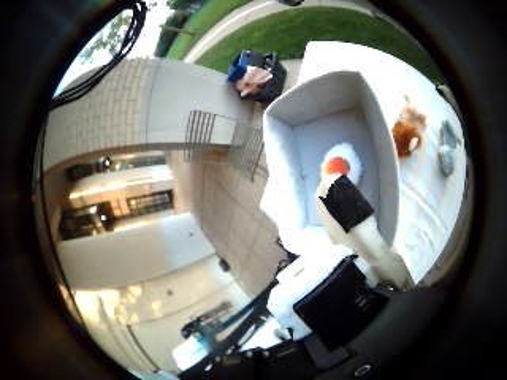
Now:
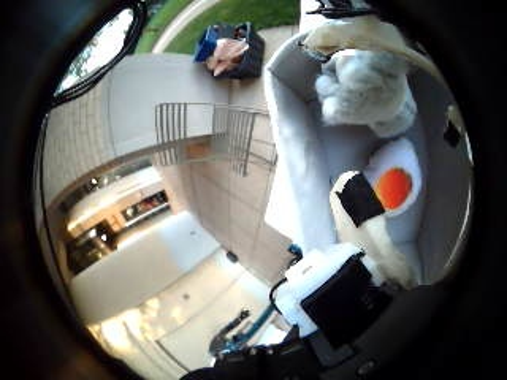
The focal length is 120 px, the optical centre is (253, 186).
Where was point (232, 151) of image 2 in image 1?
[244, 163]
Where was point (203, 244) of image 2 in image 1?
[199, 247]
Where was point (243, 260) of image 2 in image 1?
[234, 270]
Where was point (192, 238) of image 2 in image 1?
[189, 239]
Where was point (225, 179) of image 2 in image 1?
[233, 188]
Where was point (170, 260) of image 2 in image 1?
[162, 254]
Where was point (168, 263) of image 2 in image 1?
[160, 257]
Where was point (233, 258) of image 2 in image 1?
[225, 267]
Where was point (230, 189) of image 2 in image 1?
[236, 197]
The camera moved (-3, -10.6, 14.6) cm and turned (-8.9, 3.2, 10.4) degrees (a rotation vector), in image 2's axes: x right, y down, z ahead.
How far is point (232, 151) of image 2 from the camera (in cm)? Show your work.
In image 1: (244, 163)
Lens distortion: small
Corrected for the turn = (244, 163) rotated by (8.9, -3.2, -10.4) degrees = (231, 146)
Disparity in y = 146 − 151 = -5 px, too small to triangulate
Estimated depth ≈ 108.3 cm
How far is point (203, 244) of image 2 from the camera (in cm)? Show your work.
In image 1: (199, 247)
Lens distortion: too large to triangulate
Estimated depth ≈ 309.4 cm
